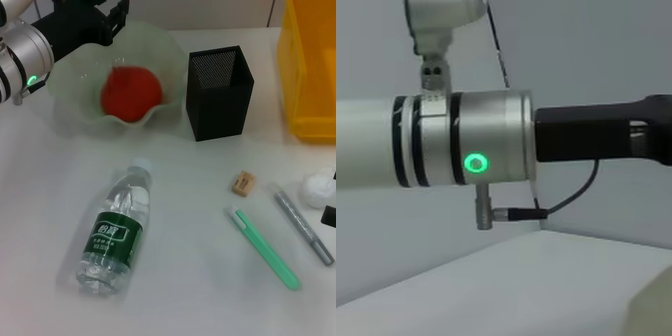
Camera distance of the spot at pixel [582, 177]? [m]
0.975 metres.
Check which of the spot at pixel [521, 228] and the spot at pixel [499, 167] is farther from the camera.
The spot at pixel [521, 228].
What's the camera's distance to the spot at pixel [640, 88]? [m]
0.832 metres.
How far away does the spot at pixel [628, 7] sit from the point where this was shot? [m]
0.811 metres.
